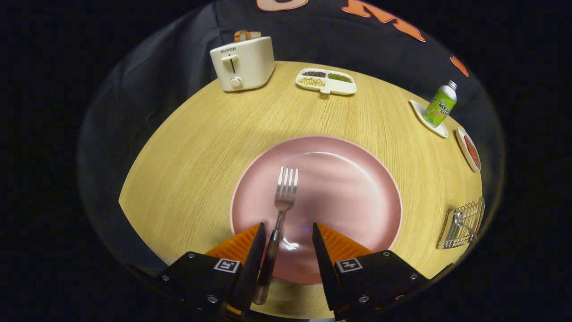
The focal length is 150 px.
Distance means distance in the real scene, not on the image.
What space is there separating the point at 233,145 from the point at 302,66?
1.530ft

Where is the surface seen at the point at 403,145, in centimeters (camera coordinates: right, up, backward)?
(23.2, 5.1, -22.9)

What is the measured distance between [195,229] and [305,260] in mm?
163

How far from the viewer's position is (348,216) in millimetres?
168

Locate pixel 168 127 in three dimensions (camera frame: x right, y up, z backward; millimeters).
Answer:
(-336, 126, -288)

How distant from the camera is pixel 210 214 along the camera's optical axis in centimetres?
18.0

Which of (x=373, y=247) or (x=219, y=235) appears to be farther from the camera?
(x=219, y=235)

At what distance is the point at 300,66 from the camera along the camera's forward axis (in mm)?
433

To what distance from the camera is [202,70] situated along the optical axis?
51.9 cm

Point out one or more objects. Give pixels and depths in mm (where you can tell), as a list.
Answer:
- round wooden table (201, 148): 241 mm
- green bottle (440, 107)
- steel fork (283, 197): 180 mm
- pink plate (348, 179): 191 mm
- white toaster (243, 62): 238 mm
- wire cutlery holder (462, 223)

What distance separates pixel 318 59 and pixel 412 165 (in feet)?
2.069

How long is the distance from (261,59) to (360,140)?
0.306 meters

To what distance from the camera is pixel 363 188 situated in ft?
0.600

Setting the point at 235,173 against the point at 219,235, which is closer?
the point at 219,235

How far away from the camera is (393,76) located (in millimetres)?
385

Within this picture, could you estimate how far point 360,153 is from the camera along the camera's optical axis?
19.3 centimetres

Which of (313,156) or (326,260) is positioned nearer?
(326,260)

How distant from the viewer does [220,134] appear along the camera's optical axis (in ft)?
0.837
